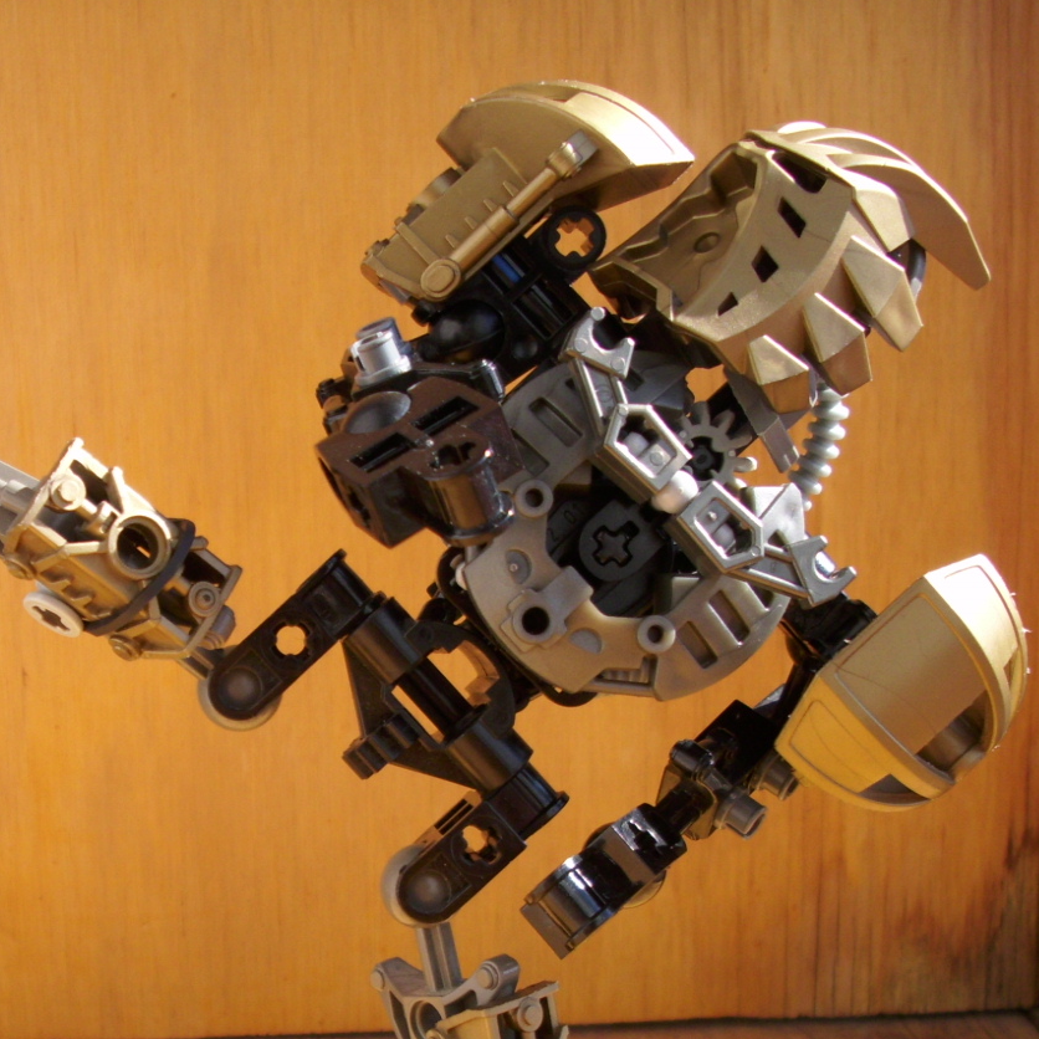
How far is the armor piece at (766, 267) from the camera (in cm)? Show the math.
Edge pixels: (710, 348), (914, 161)
Actual size: about 3.3 cm
Size in the image = sqrt((914 - 710)^2 + (348 - 161)^2) = 277 px
Focal length: about 1780 px
Distance = focal length * actual size / size in the image = 1780 * 3.3 / 277 = 21.2 cm
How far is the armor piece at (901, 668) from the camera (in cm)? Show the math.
Edge pixels: (801, 780), (1010, 591)
Actual size: about 3.4 cm
Size in the image = sqrt((1010 - 801)^2 + (780 - 591)^2) = 282 px
Distance = focal length * actual size / size in the image = 1780 * 3.4 / 282 = 21.5 cm
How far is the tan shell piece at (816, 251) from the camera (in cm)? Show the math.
Edge pixels: (713, 351), (919, 165)
Actual size: about 3.3 cm
Size in the image = sqrt((919 - 713)^2 + (351 - 165)^2) = 278 px
Distance = focal length * actual size / size in the image = 1780 * 3.3 / 278 = 21.1 cm
